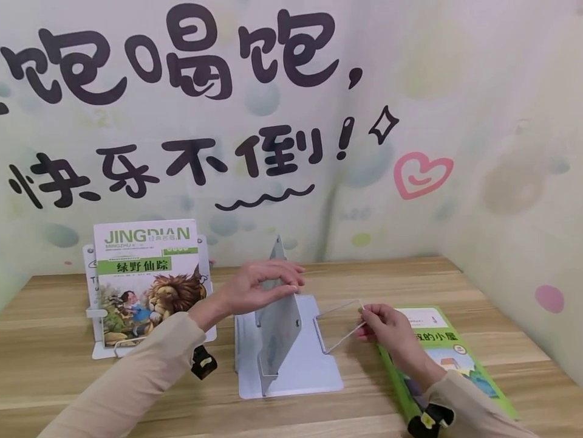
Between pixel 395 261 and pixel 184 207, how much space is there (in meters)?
0.534

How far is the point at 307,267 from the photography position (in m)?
0.730

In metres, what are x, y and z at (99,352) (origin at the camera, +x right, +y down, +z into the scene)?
(-0.325, 0.250, 0.463)

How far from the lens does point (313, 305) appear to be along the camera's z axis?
60.2 cm

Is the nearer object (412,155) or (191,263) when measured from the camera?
(191,263)

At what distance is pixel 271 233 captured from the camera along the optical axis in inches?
25.55

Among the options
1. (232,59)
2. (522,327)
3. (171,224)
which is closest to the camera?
(232,59)

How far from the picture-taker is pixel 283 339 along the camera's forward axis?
40.0cm

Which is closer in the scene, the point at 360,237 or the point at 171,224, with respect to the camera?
the point at 171,224

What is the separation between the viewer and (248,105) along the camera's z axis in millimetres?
469

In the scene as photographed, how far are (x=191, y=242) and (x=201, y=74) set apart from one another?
0.298 metres

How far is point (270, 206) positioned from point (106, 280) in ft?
1.098

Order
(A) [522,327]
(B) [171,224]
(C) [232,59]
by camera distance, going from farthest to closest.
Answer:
(A) [522,327], (B) [171,224], (C) [232,59]

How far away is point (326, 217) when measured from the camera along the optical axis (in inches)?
25.99

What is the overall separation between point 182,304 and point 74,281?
320mm

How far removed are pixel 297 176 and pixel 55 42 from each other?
42.2 cm

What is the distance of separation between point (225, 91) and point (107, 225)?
31.2 cm

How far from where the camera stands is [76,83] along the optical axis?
39.7 centimetres

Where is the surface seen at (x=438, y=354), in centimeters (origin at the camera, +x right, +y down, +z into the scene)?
(25.1, 25.6, 52.4)

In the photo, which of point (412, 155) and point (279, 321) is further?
point (412, 155)

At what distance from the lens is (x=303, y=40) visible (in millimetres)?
429

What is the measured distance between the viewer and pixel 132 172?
0.502 m

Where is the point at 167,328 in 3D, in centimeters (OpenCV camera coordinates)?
(-14.2, 13.9, 32.1)
